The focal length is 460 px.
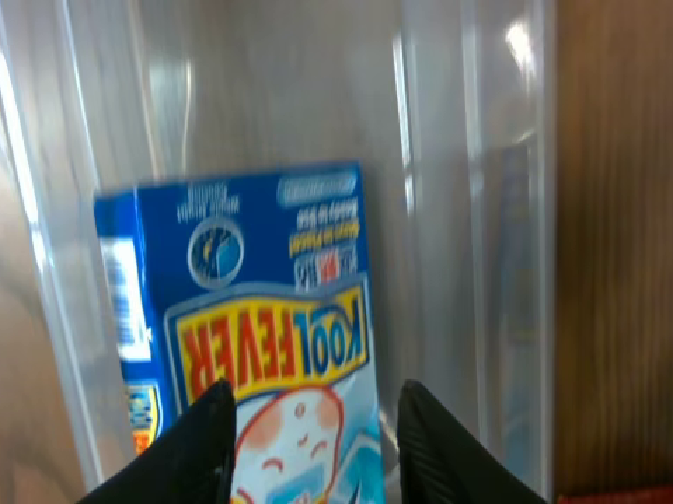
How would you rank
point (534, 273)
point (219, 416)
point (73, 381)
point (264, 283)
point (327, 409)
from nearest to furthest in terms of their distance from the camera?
point (219, 416) → point (264, 283) → point (327, 409) → point (73, 381) → point (534, 273)

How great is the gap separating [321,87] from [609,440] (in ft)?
0.83

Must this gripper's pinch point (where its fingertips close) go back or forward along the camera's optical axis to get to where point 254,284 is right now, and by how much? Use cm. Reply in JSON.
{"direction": "forward", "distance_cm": 6.2}

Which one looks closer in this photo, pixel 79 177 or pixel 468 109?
pixel 79 177

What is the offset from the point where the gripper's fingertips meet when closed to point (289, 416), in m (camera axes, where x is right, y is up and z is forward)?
(-0.014, -0.028, 0.078)

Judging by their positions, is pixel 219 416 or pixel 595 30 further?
pixel 595 30

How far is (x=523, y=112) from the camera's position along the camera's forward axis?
22.2cm

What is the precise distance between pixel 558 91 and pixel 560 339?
0.422 ft

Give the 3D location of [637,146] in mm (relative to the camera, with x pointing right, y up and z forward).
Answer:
(152, 54, 235)

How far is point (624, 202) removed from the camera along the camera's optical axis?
9.44 inches

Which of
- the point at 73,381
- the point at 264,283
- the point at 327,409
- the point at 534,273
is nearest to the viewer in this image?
the point at 264,283

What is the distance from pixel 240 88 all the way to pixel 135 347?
0.403ft

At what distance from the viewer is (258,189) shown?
0.16 m

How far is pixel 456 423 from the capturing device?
0.07 m

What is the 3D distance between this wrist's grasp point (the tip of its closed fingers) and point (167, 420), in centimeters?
6.5

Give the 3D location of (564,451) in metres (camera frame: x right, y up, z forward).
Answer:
(0.130, -0.114, 0.265)

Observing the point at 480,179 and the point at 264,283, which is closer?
the point at 264,283

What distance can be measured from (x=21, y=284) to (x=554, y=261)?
26.1cm

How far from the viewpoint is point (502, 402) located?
25.2cm

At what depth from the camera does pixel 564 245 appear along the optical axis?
239mm

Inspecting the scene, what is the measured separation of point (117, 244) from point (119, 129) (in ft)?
0.29

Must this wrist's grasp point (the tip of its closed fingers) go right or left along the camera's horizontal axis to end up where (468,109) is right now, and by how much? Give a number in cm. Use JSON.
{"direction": "right", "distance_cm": 6.7}

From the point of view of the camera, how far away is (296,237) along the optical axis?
17.1cm

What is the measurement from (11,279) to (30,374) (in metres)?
0.05

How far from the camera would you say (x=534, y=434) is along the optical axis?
10.22 inches

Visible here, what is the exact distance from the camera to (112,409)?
220 millimetres

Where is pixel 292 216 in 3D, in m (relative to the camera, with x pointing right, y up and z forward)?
(-0.017, 0.013, 0.169)
